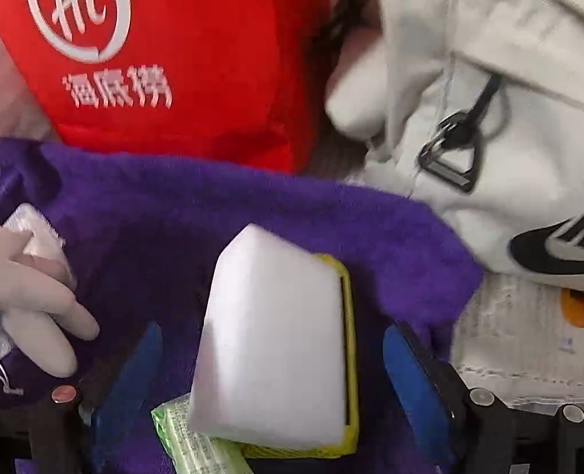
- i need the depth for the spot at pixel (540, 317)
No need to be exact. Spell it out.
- seven inches
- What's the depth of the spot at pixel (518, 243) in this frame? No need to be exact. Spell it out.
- six inches
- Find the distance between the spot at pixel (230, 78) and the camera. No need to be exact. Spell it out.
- six inches
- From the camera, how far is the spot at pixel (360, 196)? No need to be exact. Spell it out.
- seven inches
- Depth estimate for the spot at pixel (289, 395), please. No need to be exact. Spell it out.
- four inches
